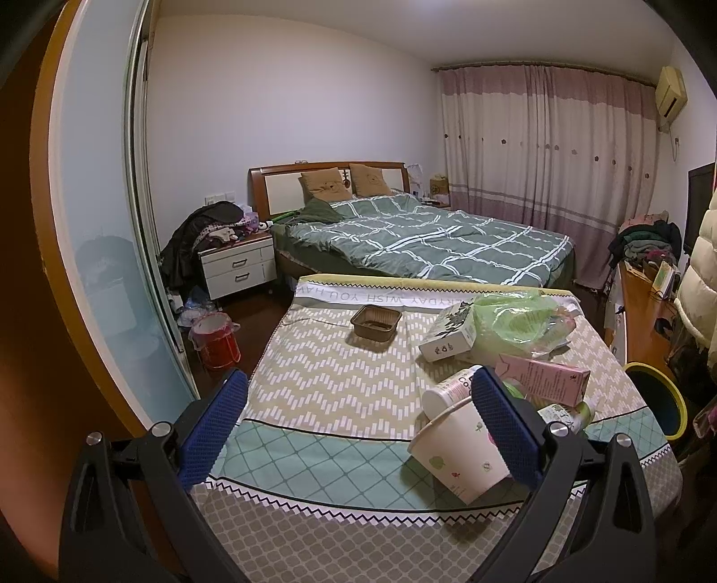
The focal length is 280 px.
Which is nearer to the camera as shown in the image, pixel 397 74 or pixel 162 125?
pixel 162 125

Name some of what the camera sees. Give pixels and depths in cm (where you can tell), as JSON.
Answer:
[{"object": "bin", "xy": [668, 394]}, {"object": "paper cup", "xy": [458, 453], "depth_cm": 19.6}]

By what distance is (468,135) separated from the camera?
294.8cm

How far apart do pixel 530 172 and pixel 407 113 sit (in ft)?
5.553

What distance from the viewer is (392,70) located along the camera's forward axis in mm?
2553

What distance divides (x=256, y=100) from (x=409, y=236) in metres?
1.872

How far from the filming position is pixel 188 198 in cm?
187.6

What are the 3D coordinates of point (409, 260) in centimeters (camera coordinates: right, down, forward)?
(24.6, -16.1, 124.3)

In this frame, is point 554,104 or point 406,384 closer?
point 406,384

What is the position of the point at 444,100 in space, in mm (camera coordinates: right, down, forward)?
(1234, -2716, 2990)

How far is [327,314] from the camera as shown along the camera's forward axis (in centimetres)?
50.6

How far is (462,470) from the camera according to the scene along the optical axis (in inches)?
7.31

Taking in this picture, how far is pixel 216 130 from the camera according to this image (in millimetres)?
1801

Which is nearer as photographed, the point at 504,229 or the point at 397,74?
the point at 504,229

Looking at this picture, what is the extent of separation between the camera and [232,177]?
2.046 m

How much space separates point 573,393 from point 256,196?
2433 mm

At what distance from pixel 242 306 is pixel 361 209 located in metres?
1.309

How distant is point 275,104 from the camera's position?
2.013 m
